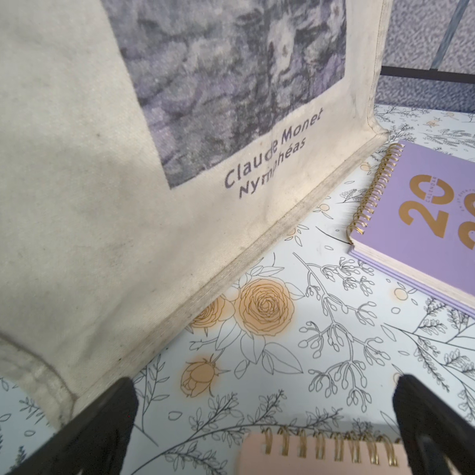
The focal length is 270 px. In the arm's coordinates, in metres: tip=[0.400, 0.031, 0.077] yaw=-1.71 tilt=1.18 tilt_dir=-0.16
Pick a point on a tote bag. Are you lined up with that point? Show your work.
Tote bag: pixel (1, 164)
Where the gripper would land if lowered vertically: (259, 419)
Gap right in the picture: about -0.080 m
Gap up in the picture: about 0.043 m
Picture right, in the arm's axes = (cos(yaw), sin(yaw)) = (cos(-1.71), sin(-1.71)) = (-0.139, -0.990)
Picture up, in the arm's axes = (-sin(yaw), cos(yaw)) = (0.990, -0.139)
Move = gap right * picture right + gap up * picture up = -0.080 * (-0.139, -0.990) + 0.043 * (0.990, -0.139) = (0.054, 0.073) m
Target = tip + move = (0.400, 0.031) + (0.054, 0.073) = (0.454, 0.104) m
Length of the move = sqrt(0.054^2 + 0.073^2) = 0.091 m
Lined up (within 0.02 m)? 0.091 >= 0.02, so no
